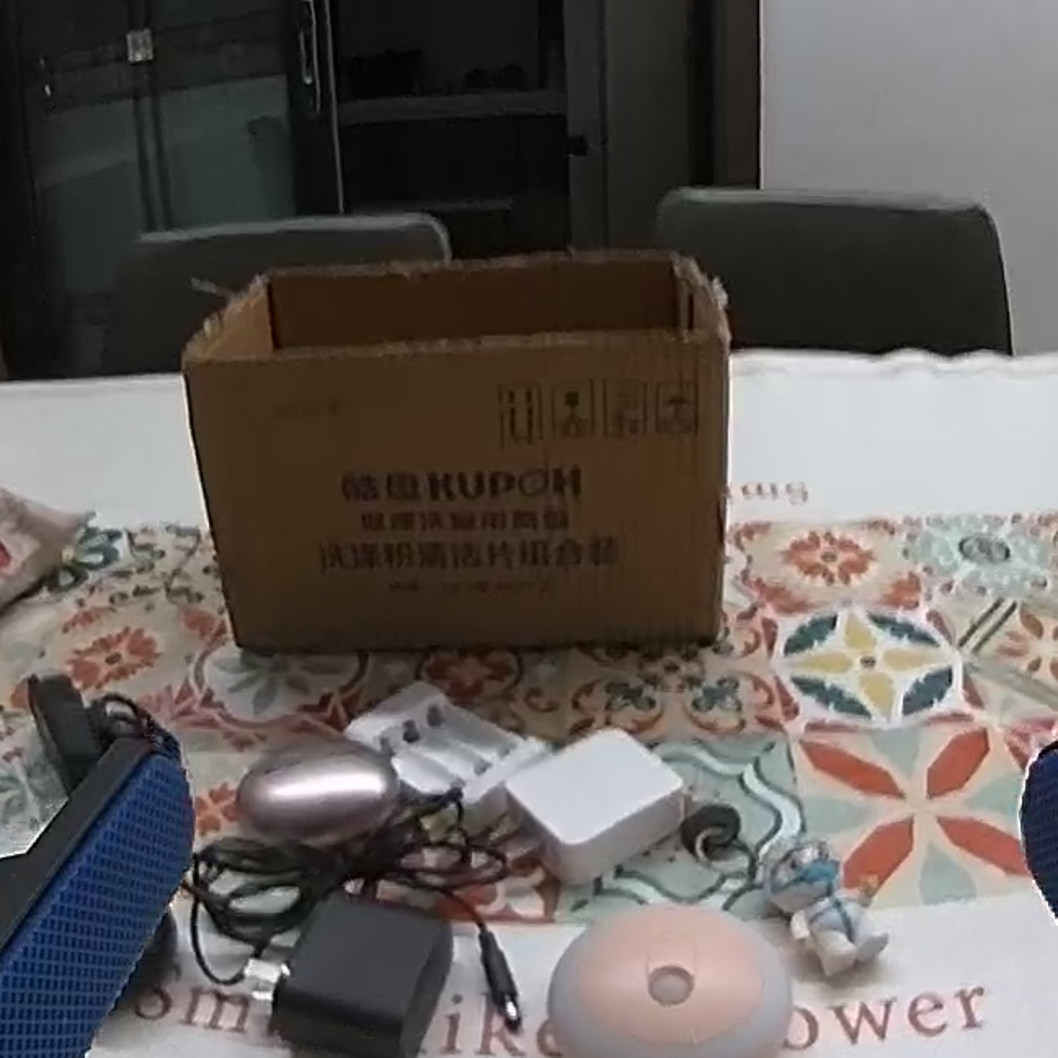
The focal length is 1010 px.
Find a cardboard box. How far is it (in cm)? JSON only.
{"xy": [456, 448], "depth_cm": 40.8}
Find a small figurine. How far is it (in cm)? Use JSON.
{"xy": [800, 875], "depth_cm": 29.9}
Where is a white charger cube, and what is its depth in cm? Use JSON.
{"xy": [591, 802], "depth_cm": 33.8}
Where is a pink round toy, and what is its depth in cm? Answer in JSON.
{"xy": [665, 1008], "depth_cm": 24.5}
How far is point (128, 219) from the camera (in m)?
1.724
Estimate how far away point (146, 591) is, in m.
0.511
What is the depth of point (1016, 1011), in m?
0.263
